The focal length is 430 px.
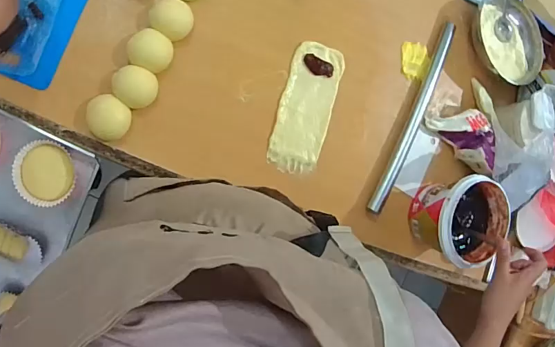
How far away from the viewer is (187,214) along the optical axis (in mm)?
380

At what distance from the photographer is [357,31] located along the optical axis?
2.114 ft

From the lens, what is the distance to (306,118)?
623mm

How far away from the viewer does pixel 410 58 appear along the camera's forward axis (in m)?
0.66

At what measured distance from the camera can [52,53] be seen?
511 mm

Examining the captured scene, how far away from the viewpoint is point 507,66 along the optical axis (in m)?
0.68

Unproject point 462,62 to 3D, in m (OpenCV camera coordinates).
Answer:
(0.336, -0.187, 0.693)

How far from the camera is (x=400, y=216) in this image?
2.197 ft

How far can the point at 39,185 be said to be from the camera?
526 mm

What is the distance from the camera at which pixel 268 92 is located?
1.997 ft
